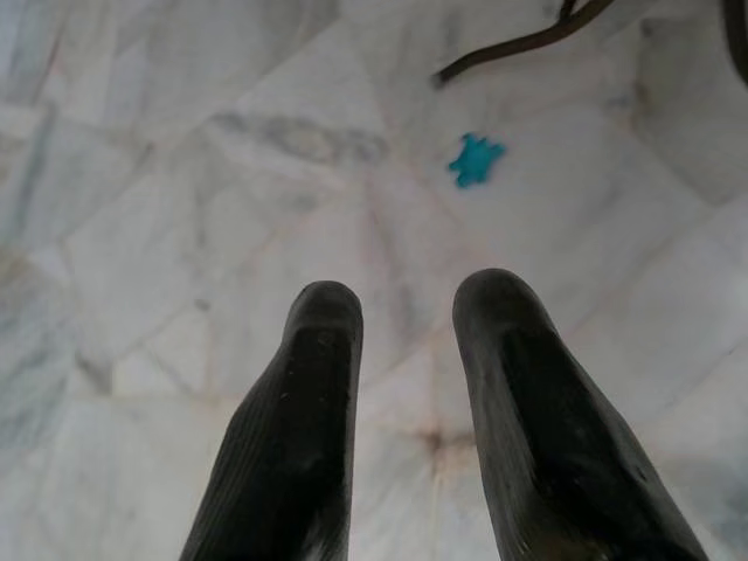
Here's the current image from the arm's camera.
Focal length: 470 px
[request] Does the blue scrap at x=477, y=158 measure less than 8 cm from side to side?
[reply] yes
[request] How far away does the blue scrap at x=477, y=158 sit from the point where this was shot? A rough figure will do.
[reply] 78 cm
